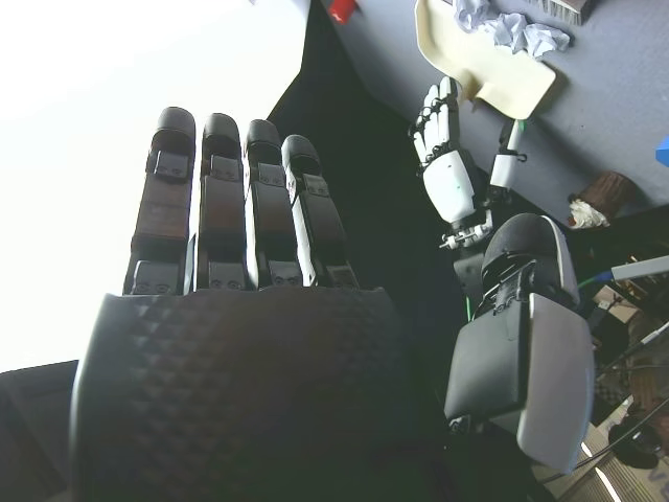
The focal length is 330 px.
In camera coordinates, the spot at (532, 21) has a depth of 30.5 cm.
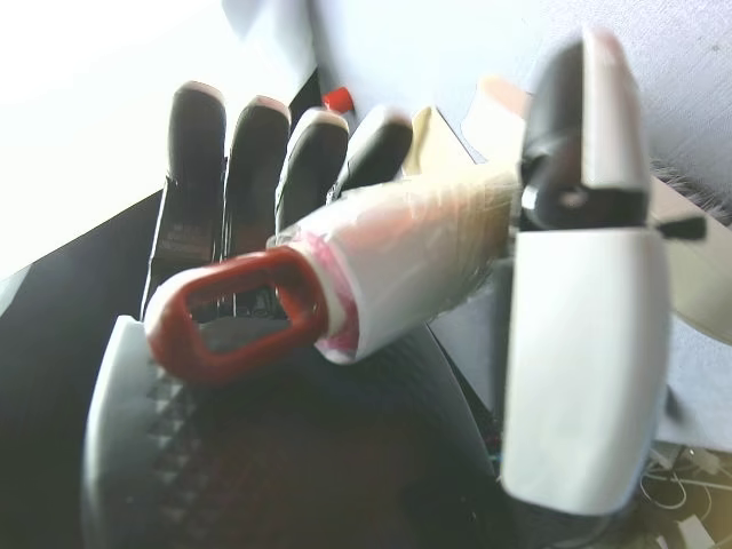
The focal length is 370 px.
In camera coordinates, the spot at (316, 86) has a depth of 60.9 cm.
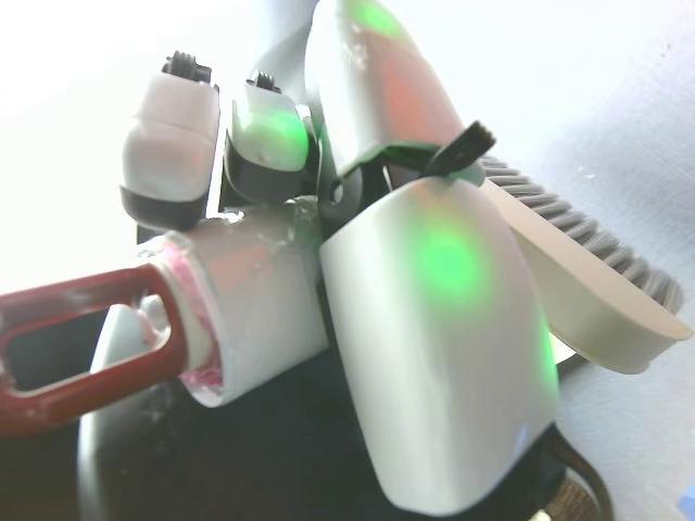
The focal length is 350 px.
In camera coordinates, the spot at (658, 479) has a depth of 26.4 cm.
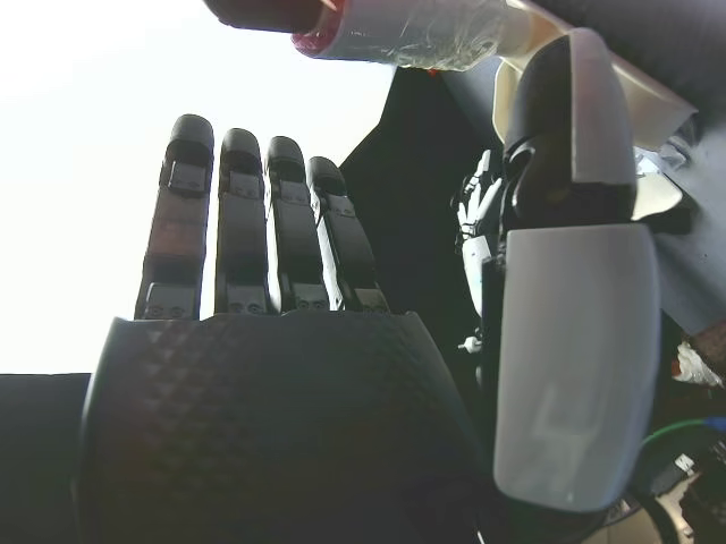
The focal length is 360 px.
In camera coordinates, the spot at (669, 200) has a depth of 27.0 cm.
